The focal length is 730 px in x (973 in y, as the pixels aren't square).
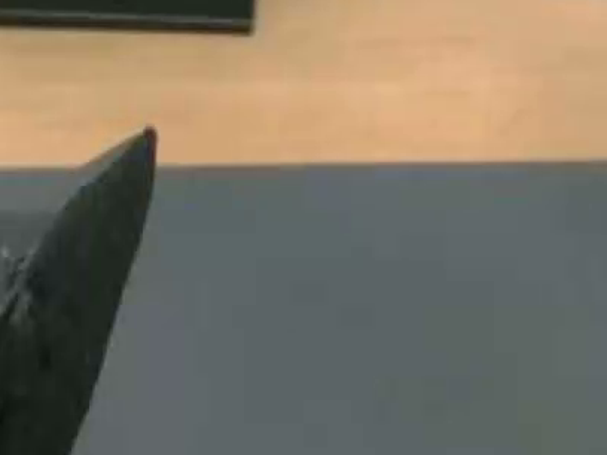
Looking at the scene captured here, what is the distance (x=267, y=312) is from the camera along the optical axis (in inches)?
15.17

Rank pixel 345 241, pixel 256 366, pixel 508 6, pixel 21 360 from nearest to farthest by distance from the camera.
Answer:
pixel 21 360 → pixel 256 366 → pixel 345 241 → pixel 508 6

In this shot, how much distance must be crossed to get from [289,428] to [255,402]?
0.020 meters

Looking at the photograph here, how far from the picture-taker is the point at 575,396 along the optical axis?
370mm

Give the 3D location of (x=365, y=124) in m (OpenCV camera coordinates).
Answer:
(0.046, -0.057, 0.520)

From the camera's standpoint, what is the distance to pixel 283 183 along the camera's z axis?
46.0cm

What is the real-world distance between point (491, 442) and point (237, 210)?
0.180 m

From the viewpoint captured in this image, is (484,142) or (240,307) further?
(484,142)

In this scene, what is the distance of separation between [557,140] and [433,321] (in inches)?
8.23

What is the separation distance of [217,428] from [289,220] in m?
0.128

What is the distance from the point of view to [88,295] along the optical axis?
4.27 inches

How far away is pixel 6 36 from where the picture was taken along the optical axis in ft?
1.784

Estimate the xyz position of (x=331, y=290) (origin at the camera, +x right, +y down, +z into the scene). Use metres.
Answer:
(0.017, 0.026, 0.403)

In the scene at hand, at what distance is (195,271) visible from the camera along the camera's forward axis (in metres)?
0.399

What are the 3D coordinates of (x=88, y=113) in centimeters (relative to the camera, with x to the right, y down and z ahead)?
(-13.9, -5.7, 48.7)

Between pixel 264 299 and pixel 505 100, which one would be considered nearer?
pixel 264 299

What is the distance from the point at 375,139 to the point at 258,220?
0.117 meters

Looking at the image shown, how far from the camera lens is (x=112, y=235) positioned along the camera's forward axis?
0.115 meters

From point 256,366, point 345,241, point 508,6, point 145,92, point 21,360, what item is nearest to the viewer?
point 21,360

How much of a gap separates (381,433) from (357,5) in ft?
1.272

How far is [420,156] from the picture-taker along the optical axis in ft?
1.634

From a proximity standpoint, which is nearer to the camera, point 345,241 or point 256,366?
point 256,366

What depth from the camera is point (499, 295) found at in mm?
414
